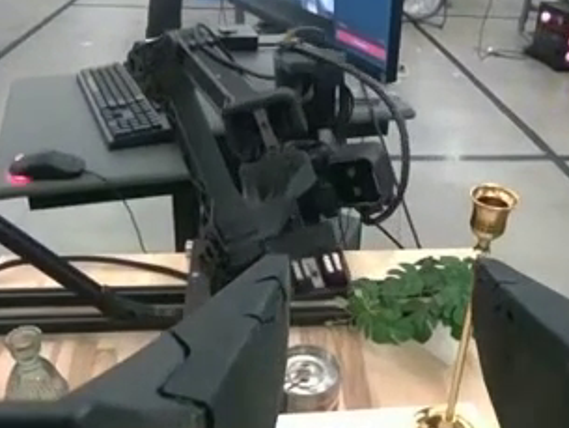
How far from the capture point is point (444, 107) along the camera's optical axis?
401.0cm

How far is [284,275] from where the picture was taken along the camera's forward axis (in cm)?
10.3

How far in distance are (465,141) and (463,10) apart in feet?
10.251

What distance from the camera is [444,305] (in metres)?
0.738

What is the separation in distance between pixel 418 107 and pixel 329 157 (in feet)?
11.889

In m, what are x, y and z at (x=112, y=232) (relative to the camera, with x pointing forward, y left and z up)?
(2.289, 0.627, -0.066)

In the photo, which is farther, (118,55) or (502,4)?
(502,4)

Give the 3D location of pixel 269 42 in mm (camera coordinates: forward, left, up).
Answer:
(1576, 37, 453)

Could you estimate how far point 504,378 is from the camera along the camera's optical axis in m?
0.089

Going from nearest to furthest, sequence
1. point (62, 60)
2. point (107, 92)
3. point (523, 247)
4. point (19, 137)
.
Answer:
point (19, 137), point (107, 92), point (523, 247), point (62, 60)

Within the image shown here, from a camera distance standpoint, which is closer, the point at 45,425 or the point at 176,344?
the point at 45,425

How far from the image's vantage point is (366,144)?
1.755 ft

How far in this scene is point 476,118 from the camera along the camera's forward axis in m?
3.854

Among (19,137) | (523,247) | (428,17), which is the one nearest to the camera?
(19,137)

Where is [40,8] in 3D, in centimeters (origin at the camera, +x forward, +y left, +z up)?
(528.1, 211.0, 178.4)

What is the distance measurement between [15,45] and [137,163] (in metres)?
4.016

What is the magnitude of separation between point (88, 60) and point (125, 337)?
12.802 ft

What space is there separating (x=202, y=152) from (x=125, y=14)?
4872 millimetres

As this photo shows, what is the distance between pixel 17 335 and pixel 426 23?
228.73 inches

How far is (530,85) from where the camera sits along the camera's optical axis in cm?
442.6

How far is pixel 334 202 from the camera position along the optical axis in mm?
548

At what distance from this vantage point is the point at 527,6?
547.0cm

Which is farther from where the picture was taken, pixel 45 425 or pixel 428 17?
pixel 428 17
